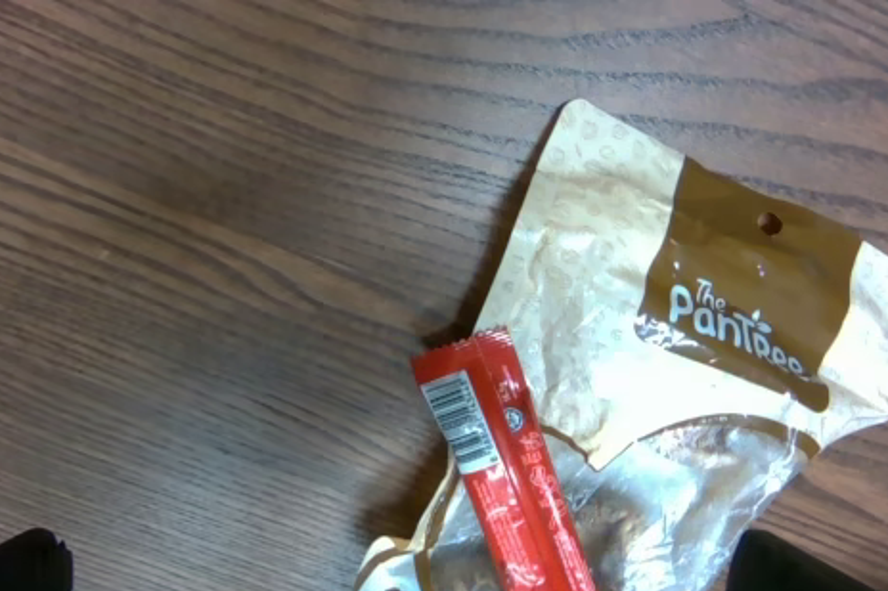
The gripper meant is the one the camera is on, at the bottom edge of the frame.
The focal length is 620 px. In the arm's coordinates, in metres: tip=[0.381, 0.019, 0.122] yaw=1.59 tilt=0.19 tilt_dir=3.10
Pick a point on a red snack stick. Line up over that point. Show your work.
Red snack stick: pixel (467, 373)
Going straight down, the gripper lands at: (380, 344)
Error right in the image ≈ 0.028 m
Error up in the image ≈ -0.004 m
Image right, in the arm's axes = (cos(yaw), sin(yaw)) = (cos(1.59), sin(1.59)) = (-0.019, 1.000)
Image up, in the arm's axes = (-sin(yaw), cos(yaw)) = (-1.000, -0.019)
Move = error right × image right + error up × image up = 0.028 × (-0.019, 1.000) + (-0.004) × (-1.000, -0.019) = (0.003, 0.028) m
Target = tip + move = (0.381, 0.019) + (0.003, 0.028) = (0.384, 0.047) m
Distance to move = √(0.003² + 0.028²) = 0.028 m
Already lined up (within 0.02 m)? 0.028 ≥ 0.02, so no
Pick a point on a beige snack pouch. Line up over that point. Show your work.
Beige snack pouch: pixel (722, 328)
Going straight down, the gripper lands at: (380, 344)
Error right in the image ≈ 0.106 m
Error up in the image ≈ 0.013 m
Image right, in the arm's axes = (cos(yaw), sin(yaw)) = (cos(1.59), sin(1.59)) = (-0.019, 1.000)
Image up, in the arm's axes = (-sin(yaw), cos(yaw)) = (-1.000, -0.019)
Move = error right × image right + error up × image up = 0.106 × (-0.019, 1.000) + 0.013 × (-1.000, -0.019) = (-0.015, 0.106) m
Target = tip + move = (0.381, 0.019) + (-0.015, 0.106) = (0.366, 0.125) m
Distance to move = √((-0.015)² + 0.106²) = 0.107 m
Already lined up (within 0.02 m)? 0.107 ≥ 0.02, so no
